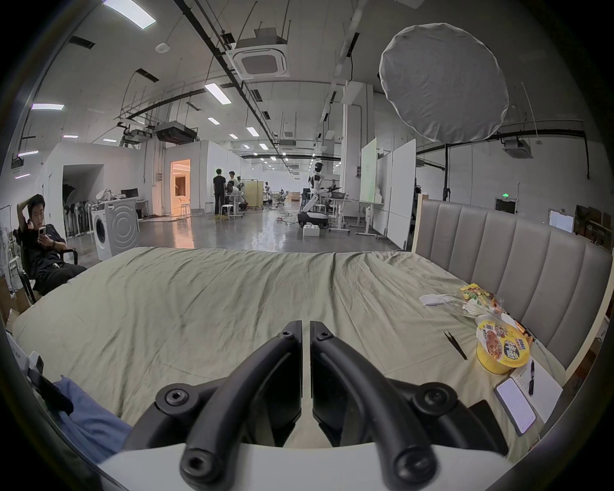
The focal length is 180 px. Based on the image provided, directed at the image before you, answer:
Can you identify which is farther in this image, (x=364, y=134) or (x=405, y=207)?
(x=364, y=134)

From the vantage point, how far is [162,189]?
18.975 feet

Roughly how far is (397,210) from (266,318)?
3042mm

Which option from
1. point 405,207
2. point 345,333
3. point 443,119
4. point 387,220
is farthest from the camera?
point 387,220

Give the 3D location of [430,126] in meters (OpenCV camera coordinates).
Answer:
(0.781, -0.757, 0.812)

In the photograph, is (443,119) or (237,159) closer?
(443,119)

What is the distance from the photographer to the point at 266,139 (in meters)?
7.074

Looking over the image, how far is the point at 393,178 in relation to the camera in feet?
9.742

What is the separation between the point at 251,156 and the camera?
6.942m

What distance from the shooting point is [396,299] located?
0.544 m

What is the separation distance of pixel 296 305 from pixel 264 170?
7.659 m

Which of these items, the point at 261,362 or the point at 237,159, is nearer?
the point at 261,362

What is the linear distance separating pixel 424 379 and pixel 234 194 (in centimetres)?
634.4

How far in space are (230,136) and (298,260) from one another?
835.0 centimetres

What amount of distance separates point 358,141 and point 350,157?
666 mm

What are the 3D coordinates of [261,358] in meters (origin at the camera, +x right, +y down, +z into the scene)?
(-0.018, 0.046, 0.063)

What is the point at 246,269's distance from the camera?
0.734 metres

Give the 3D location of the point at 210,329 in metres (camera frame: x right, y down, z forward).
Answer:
(-0.239, 0.207, 0.375)

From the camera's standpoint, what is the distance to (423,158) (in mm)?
7476

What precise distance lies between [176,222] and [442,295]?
6.258m

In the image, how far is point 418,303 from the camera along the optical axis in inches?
20.03

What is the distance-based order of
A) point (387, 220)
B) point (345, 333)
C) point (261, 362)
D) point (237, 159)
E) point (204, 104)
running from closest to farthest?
point (261, 362)
point (345, 333)
point (387, 220)
point (204, 104)
point (237, 159)

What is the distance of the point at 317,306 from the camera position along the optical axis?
1.687 ft
